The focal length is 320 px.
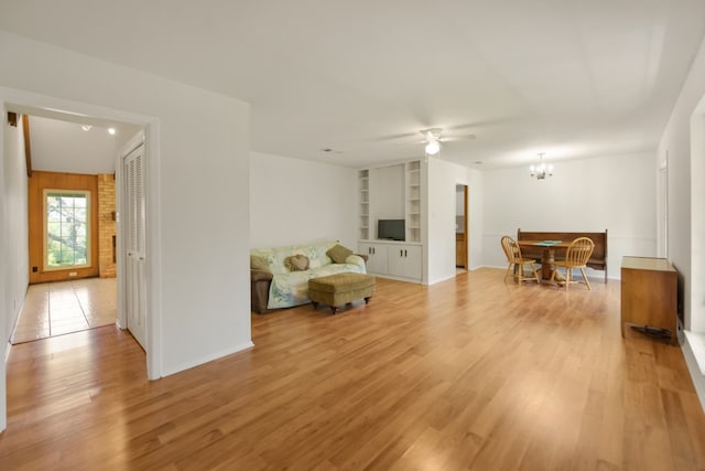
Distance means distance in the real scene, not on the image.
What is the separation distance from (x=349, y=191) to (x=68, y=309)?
5350mm

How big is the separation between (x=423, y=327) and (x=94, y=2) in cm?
382

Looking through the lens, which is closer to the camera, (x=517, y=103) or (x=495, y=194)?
(x=517, y=103)

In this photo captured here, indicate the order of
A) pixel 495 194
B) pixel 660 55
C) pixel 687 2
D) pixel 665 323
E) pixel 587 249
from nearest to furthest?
pixel 687 2
pixel 660 55
pixel 665 323
pixel 587 249
pixel 495 194

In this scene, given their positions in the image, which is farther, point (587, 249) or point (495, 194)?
point (495, 194)

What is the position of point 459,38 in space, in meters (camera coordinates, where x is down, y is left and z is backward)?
(-1.29, -0.70, -2.11)

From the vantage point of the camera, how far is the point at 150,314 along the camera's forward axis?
2.62 metres

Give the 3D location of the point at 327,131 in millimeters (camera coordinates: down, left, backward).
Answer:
(-1402, 336, -4371)

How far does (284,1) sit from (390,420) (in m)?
2.51

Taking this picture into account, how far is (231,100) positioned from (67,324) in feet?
11.5

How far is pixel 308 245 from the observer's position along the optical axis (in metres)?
6.02

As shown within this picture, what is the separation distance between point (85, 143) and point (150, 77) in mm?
5104

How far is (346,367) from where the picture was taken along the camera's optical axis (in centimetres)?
277

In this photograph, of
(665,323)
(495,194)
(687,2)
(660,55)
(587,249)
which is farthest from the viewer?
(495,194)

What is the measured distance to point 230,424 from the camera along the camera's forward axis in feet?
6.63

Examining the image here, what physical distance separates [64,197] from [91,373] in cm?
645

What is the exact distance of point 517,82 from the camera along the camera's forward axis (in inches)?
110

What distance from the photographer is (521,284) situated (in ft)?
20.0

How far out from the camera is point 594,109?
3543 millimetres

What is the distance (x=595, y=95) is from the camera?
312cm

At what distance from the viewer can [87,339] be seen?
3512 millimetres

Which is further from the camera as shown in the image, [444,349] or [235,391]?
[444,349]

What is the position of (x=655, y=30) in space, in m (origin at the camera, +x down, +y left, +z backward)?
(-1.30, -1.93, -2.05)
